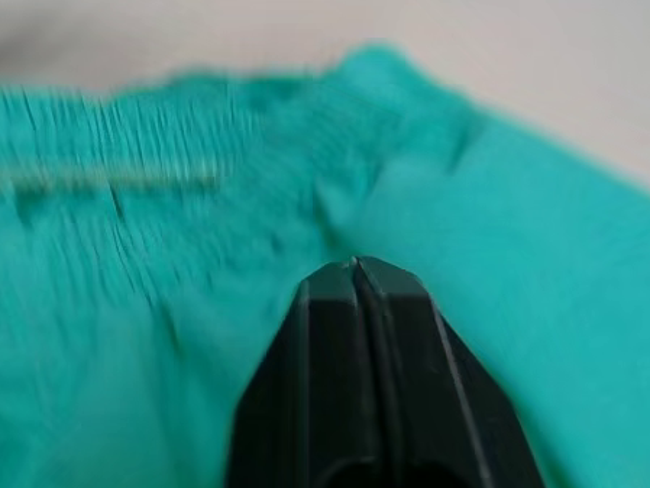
Relative to pixel x=404, y=293, how far back does pixel x=162, y=217 sit? Answer in a sentence.
Pixel x=162, y=217 sits 0.055 m further back.

Relative to pixel x=281, y=330, how far back does pixel x=242, y=241 sit? Answer in a sentence.
Pixel x=242, y=241 sits 0.050 m further back.

Relative to pixel x=358, y=359, how far back does pixel x=161, y=280 sit? Answer in a sentence.
Pixel x=161, y=280 sits 0.052 m further back.

So how far away from us is pixel x=352, y=343 in this picture? Tell me briefly.
Estimated at 0.067 m.

distance pixel x=161, y=280 and pixel x=358, y=359
Tell me briefly.
Somewhere around 0.065 m.

If you measured straight from pixel x=162, y=217 to pixel x=404, y=293 with a ruler, what would you get? Tell me briefly.
About 0.074 m, straight-line.

